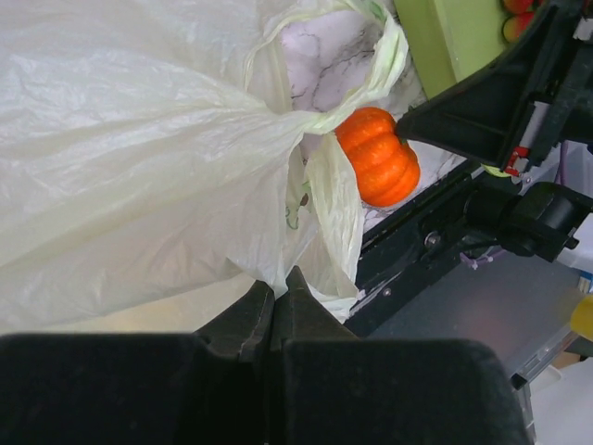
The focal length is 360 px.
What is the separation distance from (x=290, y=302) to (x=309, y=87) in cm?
31.3

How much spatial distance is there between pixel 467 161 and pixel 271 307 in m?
0.490

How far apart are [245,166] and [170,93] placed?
7.4cm

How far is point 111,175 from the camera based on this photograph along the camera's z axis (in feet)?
0.859

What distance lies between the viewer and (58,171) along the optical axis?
0.257 metres

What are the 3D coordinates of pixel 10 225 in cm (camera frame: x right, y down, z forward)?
(-20.9, -0.1, 25.9)

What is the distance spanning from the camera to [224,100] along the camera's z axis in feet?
0.856

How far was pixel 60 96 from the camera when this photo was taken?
0.246m

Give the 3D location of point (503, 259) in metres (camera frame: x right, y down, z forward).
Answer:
(0.350, 0.055, 0.615)

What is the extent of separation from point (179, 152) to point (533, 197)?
400 mm

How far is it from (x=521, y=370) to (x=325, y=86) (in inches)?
29.82

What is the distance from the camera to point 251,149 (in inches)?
10.19

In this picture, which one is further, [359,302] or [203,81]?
[359,302]

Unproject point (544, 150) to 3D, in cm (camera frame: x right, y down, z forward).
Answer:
(15.1, -4.7, 22.2)

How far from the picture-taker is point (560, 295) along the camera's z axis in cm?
74.7

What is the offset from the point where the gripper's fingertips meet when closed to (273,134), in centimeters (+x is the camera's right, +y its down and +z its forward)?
(-1.2, -8.4, 11.0)

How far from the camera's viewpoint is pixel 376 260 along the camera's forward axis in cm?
48.6

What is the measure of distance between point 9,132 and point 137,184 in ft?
0.285

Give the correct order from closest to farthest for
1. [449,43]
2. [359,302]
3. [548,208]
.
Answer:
[449,43], [548,208], [359,302]

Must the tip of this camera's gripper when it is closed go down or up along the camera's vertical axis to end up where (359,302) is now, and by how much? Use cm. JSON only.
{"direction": "down", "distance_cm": 8.4}

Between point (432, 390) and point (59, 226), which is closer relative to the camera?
point (432, 390)

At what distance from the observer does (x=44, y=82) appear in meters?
0.242

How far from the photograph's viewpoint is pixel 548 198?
41.3 centimetres

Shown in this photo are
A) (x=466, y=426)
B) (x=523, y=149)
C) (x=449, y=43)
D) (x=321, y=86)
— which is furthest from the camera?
(x=321, y=86)

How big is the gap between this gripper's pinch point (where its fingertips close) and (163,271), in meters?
0.159

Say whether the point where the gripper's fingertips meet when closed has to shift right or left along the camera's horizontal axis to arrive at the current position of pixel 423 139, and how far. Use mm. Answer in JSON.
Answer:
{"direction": "right", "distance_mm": 102}

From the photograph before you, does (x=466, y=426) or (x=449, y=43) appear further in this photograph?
(x=449, y=43)
